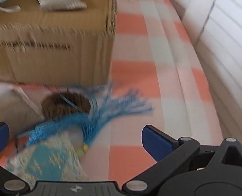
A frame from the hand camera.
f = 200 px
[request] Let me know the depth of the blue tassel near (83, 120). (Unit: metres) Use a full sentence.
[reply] The distance from the camera to the blue tassel near (83, 120) is 0.183m.
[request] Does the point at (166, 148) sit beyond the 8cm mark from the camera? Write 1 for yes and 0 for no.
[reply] 1
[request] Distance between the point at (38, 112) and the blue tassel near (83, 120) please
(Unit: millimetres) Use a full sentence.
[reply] The point at (38, 112) and the blue tassel near (83, 120) are 44mm apart.
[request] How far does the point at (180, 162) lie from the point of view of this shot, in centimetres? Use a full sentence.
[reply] The z-distance from the camera to the point at (180, 162) is 7.7cm.
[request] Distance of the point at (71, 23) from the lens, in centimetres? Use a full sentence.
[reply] The distance between the lens and the point at (71, 23) is 26.2cm.
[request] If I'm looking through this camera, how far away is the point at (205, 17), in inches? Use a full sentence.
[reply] The estimated depth of the point at (205, 17) from the camera is 12.4in.
